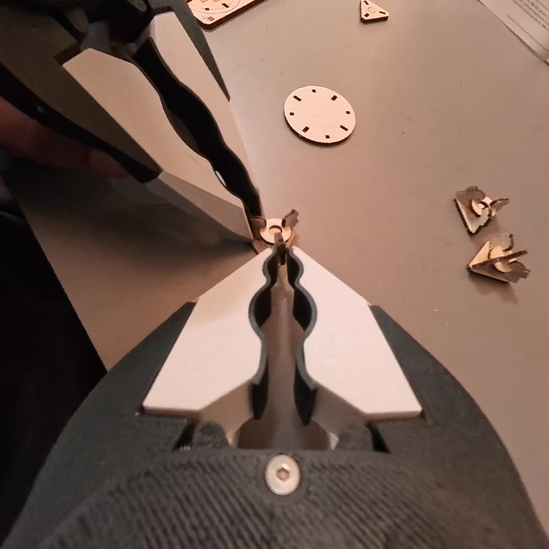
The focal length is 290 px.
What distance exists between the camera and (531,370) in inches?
6.56

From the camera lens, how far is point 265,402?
0.253ft

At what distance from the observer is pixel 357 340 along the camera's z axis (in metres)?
0.081

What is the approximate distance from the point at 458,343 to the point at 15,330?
23.5 centimetres

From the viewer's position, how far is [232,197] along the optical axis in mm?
143

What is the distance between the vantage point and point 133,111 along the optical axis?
0.107 m

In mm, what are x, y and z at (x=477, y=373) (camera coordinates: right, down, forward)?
(117, 57, 163)

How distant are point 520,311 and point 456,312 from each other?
0.045m

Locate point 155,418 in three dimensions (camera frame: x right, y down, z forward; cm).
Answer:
(-2.6, 3.1, 6.4)

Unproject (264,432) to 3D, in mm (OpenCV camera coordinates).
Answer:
(-4, 77, 141)

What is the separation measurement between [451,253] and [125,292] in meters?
0.199

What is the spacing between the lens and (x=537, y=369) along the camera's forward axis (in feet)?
0.549

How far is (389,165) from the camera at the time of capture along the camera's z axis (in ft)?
0.675

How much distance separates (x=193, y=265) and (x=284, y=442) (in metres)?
0.103

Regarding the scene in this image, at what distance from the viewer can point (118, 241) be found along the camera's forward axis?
0.164 m

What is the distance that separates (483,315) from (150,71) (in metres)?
0.218

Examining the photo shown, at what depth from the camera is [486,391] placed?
16.0 cm

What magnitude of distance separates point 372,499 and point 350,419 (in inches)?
0.75
